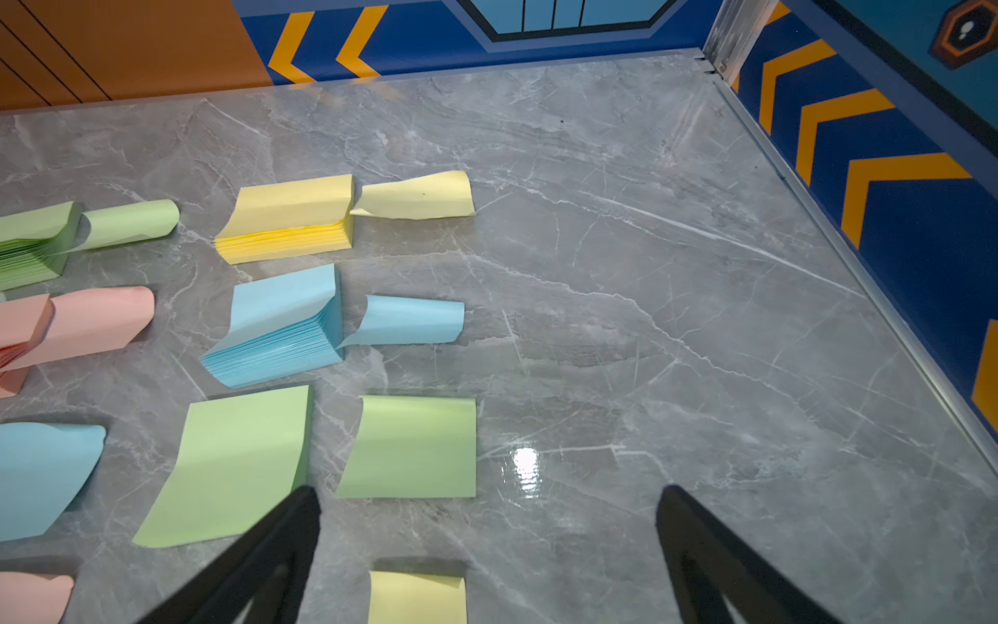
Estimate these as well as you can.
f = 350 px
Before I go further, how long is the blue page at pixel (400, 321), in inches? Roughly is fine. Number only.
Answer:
3
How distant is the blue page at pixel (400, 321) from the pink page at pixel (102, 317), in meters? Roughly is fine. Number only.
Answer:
0.23
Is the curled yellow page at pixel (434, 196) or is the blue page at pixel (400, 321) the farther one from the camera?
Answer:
curled yellow page
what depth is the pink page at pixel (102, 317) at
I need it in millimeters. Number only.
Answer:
264
